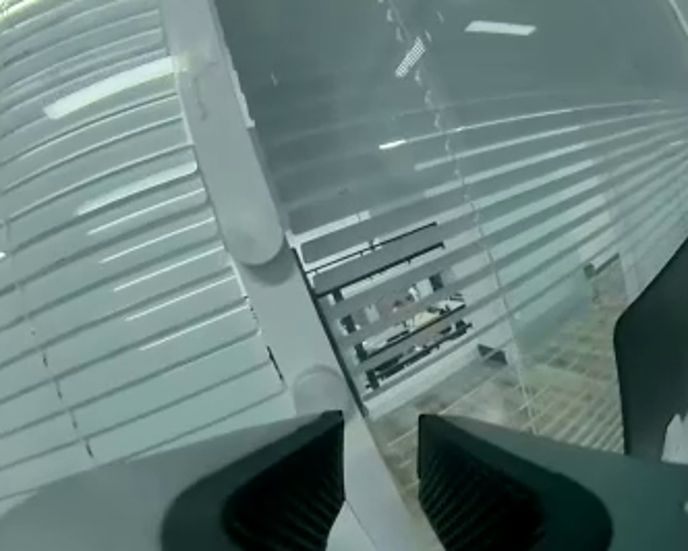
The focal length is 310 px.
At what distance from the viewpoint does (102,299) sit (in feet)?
0.49

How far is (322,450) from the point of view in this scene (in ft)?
0.30

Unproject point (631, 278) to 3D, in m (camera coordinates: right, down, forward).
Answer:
(0.325, 0.006, 0.272)

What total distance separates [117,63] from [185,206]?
0.11 m

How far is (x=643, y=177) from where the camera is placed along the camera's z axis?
29.3 cm

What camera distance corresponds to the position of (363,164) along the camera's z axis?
0.20 meters

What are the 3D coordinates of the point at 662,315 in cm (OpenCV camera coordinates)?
(34.3, 4.8, 24.1)

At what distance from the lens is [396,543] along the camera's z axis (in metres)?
0.18

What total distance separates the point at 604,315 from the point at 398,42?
323mm

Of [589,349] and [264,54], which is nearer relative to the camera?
[264,54]

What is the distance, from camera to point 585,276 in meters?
0.25

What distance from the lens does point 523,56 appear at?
24.6 cm

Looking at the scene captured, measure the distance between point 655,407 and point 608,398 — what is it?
0.244 ft

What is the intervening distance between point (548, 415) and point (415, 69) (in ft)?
1.03

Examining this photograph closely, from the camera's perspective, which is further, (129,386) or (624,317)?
(624,317)

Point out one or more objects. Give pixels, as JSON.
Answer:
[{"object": "glass", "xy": [587, 7]}]

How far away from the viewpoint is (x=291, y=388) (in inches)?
6.53

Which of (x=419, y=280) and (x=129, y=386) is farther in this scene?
(x=419, y=280)
